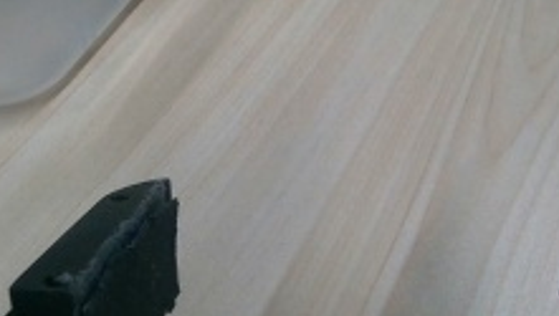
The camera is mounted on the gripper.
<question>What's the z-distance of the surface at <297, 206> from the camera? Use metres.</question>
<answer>About 0.152 metres from the camera.</answer>
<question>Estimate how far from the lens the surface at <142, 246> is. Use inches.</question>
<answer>The depth is 3.2 inches.</answer>
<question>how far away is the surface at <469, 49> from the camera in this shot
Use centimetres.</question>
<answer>Somewhere near 18.2 centimetres.</answer>
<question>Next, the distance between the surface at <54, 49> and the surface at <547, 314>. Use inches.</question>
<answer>I get 5.9 inches.</answer>
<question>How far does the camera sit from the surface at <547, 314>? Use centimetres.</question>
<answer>Estimated at 13.6 centimetres.</answer>
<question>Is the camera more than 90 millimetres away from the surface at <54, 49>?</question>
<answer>yes</answer>
